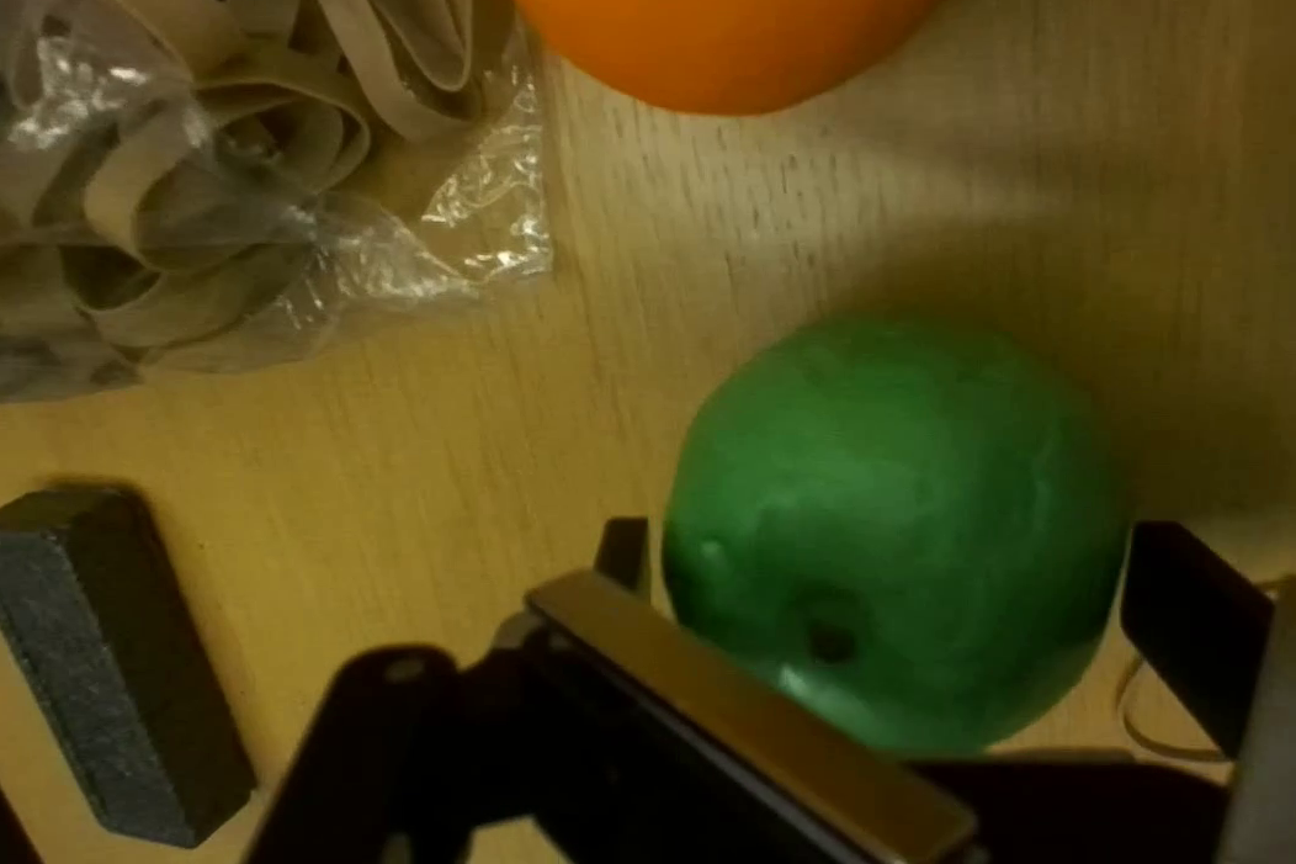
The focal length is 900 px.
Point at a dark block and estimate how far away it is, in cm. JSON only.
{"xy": [62, 551], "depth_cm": 26.9}
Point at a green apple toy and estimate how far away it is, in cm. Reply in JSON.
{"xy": [895, 539], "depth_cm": 11.8}
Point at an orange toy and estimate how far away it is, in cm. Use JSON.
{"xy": [724, 46], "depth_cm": 11.7}
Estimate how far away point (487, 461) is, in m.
0.232
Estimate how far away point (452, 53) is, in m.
0.184
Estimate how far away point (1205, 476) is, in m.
0.170
